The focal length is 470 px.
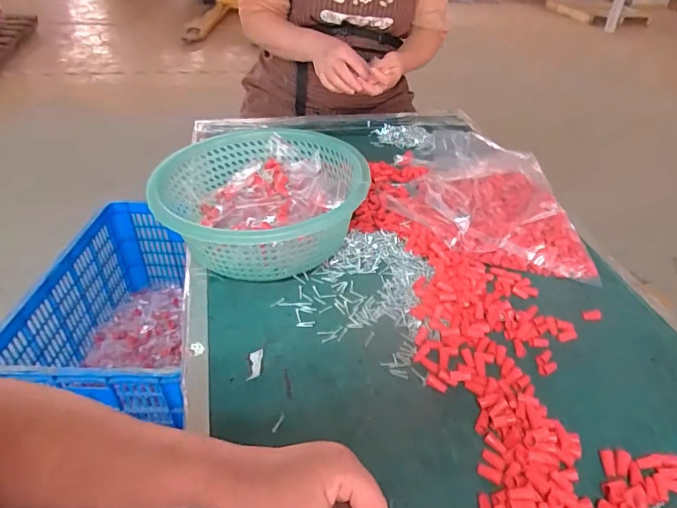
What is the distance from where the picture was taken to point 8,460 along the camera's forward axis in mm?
333

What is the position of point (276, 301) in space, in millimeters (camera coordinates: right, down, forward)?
(-74, 57, 602)

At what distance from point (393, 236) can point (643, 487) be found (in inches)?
16.27

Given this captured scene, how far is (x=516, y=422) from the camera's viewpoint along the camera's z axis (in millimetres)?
456

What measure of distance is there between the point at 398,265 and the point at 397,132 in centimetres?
43.6

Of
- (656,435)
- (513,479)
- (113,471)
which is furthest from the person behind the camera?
(656,435)

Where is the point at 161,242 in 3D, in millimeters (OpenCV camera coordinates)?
(-581, -48, 1639)

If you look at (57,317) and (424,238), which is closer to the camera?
(424,238)

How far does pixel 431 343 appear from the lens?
545 mm

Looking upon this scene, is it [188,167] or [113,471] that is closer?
[113,471]

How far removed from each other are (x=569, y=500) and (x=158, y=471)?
33.4 centimetres

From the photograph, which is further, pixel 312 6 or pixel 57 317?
pixel 57 317

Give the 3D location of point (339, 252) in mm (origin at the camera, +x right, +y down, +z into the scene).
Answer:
(5, -5, 660)

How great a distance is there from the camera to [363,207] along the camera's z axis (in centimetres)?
75.1

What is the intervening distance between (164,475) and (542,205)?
2.002ft

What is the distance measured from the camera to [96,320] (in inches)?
60.54

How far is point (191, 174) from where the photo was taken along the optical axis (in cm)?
70.4

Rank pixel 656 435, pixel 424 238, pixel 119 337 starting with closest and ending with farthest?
pixel 656 435 → pixel 424 238 → pixel 119 337

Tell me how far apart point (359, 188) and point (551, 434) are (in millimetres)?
345

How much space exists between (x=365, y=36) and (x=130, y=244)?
103.9 centimetres

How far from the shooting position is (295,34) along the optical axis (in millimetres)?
1023

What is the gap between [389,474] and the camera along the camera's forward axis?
440 mm

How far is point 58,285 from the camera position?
134.8 centimetres
